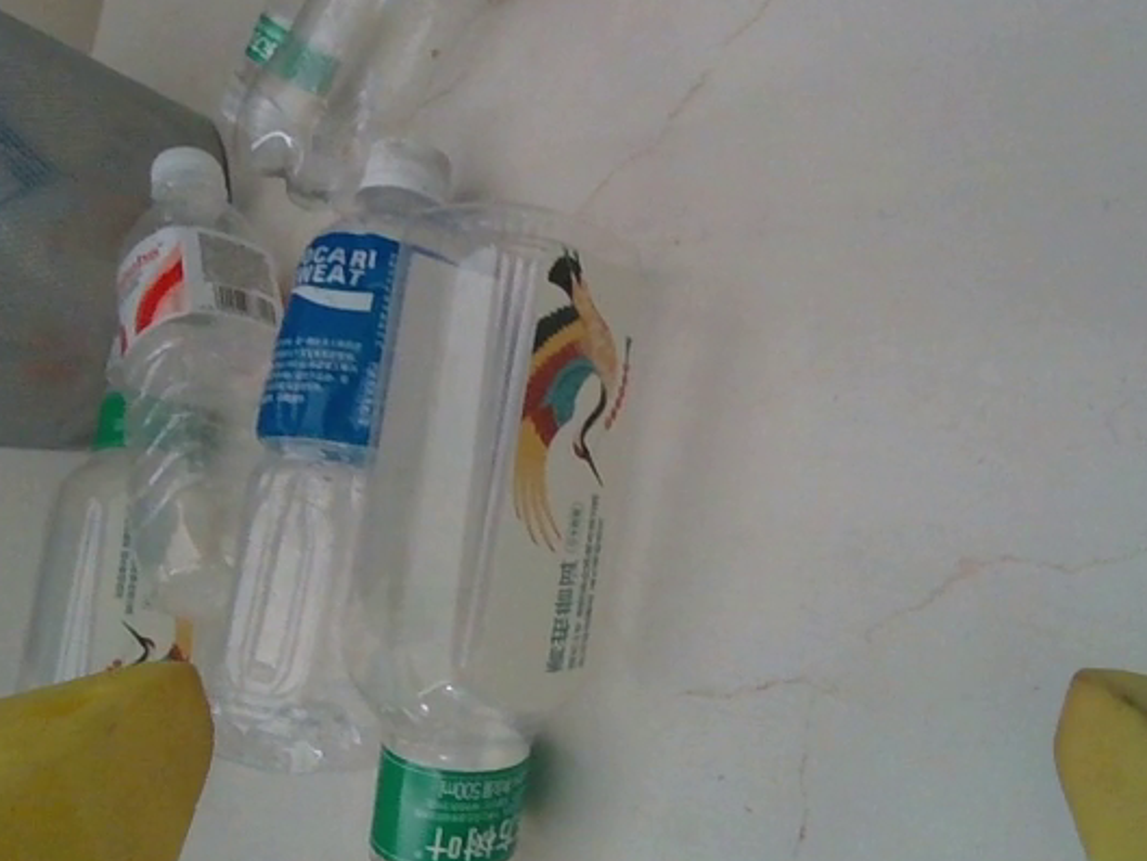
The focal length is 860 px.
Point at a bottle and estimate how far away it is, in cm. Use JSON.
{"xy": [291, 712], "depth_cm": 24.8}
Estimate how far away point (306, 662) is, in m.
0.25
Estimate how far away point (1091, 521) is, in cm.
17.7
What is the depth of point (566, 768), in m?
0.25
